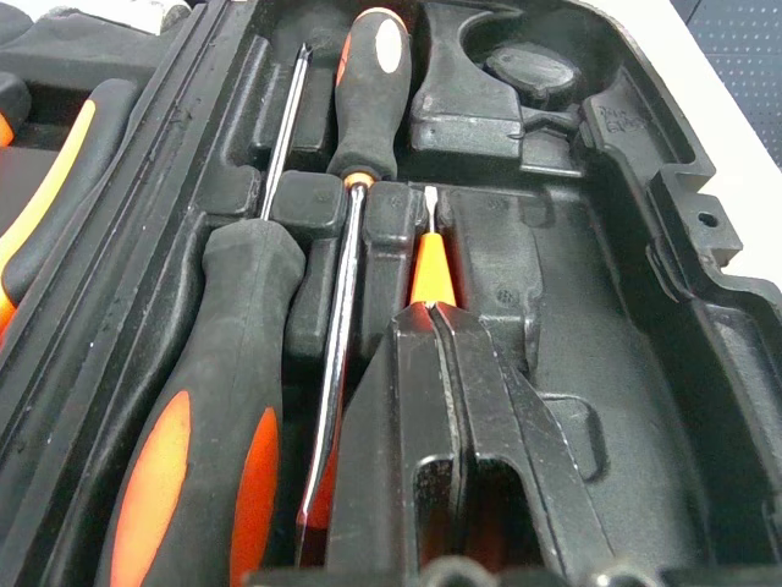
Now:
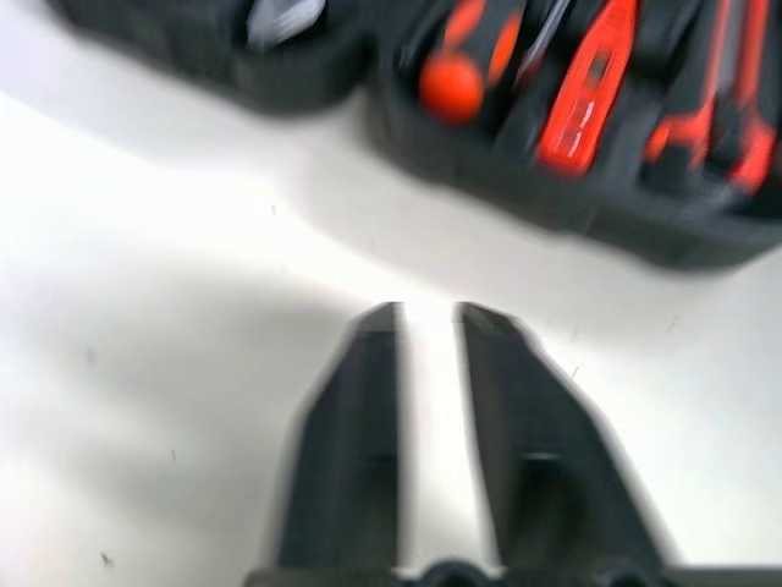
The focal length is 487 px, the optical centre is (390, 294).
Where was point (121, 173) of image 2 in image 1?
out of view
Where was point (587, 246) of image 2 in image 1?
out of view
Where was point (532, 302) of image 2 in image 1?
out of view
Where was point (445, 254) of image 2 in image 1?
out of view
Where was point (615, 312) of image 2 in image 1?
out of view
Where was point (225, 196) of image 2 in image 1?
out of view
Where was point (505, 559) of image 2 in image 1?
on the gripper
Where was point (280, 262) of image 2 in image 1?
out of view
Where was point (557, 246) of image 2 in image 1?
out of view
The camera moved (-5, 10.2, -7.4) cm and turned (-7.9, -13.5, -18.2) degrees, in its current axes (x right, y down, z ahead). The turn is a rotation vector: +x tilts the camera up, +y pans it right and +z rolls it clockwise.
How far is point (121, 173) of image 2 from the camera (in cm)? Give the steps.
Same point in image 1: out of view, so can't triangulate
Depth by eye ~ 14.6 cm
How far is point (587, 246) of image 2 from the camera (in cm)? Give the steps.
Same point in image 1: out of view, so can't triangulate
Depth by eye ~ 14.7 cm
